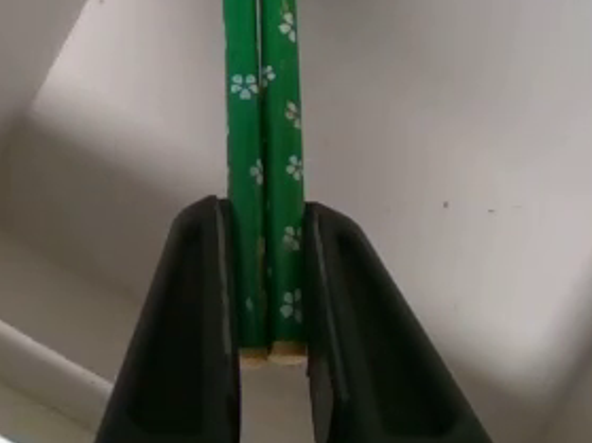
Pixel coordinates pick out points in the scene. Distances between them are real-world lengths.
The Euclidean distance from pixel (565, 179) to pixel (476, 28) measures 4 inches.
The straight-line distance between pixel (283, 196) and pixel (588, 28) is 12 inches.
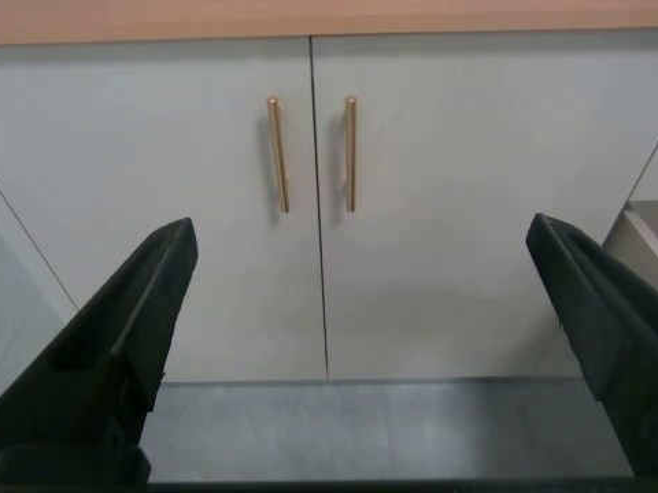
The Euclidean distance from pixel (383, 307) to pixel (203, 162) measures 15 inches.
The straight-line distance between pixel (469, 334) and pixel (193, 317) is 19 inches.
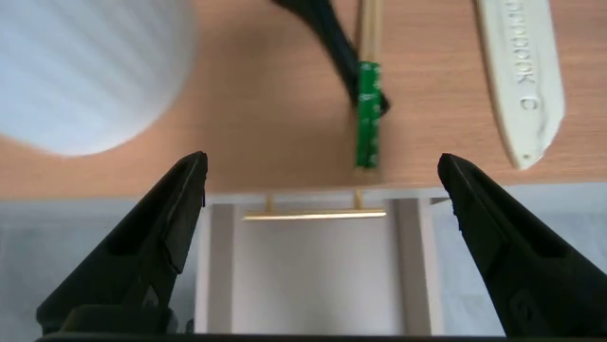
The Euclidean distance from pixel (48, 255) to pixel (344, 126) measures 47 inches.
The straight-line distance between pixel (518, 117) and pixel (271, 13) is 9 inches.
